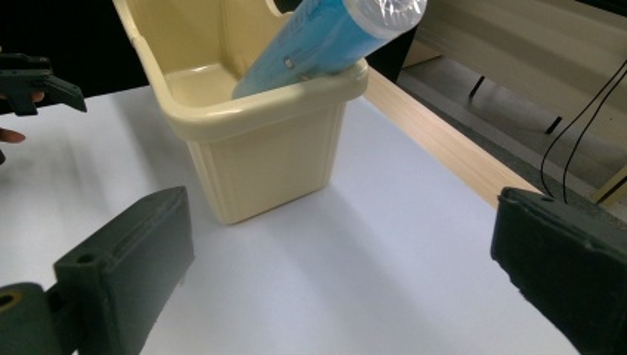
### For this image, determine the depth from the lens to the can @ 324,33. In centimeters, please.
20.8cm.

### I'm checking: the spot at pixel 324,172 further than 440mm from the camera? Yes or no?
No.

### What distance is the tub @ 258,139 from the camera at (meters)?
0.259m.

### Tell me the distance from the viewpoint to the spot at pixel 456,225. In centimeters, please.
34.8cm.

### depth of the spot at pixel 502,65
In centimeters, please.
133.4cm.

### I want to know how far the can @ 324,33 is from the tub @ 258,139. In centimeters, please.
9.6cm.

